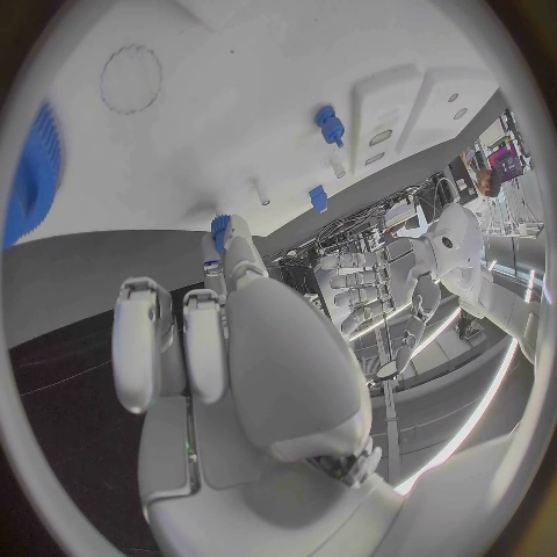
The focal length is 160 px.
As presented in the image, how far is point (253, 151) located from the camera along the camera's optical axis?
0.290 feet

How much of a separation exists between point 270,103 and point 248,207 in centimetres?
10.0

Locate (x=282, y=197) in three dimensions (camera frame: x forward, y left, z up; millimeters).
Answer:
(171, -10, 74)

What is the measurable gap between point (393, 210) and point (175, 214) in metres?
0.899

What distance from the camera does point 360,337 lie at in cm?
416.3

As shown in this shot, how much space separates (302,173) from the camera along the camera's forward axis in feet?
0.452

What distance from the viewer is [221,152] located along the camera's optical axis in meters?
0.078

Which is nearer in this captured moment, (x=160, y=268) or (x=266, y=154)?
(x=266, y=154)

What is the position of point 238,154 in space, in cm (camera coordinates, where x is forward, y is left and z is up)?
(8.6, 2.2, 6.2)

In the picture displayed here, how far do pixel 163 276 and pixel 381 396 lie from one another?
386.6 centimetres

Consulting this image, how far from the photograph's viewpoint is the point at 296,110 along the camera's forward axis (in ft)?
0.227

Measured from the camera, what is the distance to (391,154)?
0.459 ft

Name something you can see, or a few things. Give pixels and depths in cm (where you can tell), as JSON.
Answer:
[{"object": "blue gear", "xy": [33, 174]}, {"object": "board", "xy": [232, 129], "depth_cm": 6.7}]

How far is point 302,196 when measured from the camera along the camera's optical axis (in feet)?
0.624

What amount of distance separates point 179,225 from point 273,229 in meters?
0.168

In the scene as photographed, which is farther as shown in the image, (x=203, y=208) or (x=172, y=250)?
(x=172, y=250)

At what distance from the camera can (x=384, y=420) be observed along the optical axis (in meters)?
2.042

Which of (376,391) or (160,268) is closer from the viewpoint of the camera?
(160,268)
